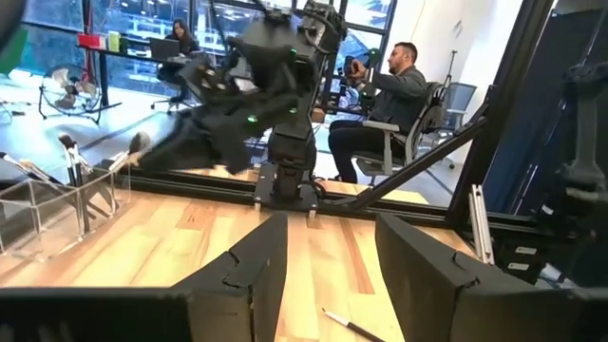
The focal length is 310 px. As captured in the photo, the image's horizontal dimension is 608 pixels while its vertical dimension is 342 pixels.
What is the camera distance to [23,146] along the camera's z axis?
8.309 ft

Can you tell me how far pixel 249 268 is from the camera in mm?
66

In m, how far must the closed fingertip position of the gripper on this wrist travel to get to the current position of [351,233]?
0.47

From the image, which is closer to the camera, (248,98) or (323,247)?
(248,98)

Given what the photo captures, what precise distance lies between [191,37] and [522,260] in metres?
3.98

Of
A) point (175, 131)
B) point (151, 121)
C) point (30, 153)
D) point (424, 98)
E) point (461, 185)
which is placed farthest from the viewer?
point (151, 121)

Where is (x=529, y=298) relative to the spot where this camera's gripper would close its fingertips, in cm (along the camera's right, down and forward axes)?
(2.1, -0.1, -6.7)

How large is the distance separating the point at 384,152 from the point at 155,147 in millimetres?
1976

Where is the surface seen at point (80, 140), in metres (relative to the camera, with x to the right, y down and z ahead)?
(-2.129, -0.319, 2.873)

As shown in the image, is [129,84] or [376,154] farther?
[129,84]

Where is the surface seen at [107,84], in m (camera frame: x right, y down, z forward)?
(-2.523, -1.144, 3.879)

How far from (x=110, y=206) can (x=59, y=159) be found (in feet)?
8.49

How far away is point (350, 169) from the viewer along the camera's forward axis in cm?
228.7

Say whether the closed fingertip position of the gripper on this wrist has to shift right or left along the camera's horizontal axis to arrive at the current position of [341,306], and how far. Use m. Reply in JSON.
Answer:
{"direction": "right", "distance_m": 0.036}

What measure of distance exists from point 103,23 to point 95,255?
4.58m

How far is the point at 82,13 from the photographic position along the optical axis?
3794mm

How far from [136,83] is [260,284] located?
457.6cm

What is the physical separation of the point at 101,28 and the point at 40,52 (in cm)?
79.9

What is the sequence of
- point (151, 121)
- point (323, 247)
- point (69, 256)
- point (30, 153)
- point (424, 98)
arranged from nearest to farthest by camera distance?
1. point (69, 256)
2. point (323, 247)
3. point (424, 98)
4. point (30, 153)
5. point (151, 121)

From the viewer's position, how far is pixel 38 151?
250.5cm

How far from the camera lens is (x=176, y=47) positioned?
3.59 metres

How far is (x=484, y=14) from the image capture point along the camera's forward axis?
141.54 inches

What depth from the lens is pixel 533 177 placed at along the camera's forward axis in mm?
2346

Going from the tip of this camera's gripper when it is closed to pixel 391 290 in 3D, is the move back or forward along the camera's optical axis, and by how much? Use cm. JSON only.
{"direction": "back", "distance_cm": 1.9}

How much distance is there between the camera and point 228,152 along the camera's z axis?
1.033 feet

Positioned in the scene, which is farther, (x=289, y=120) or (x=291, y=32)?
(x=289, y=120)

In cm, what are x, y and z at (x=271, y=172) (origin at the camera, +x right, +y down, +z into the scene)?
(-7.9, -0.3, 69.9)
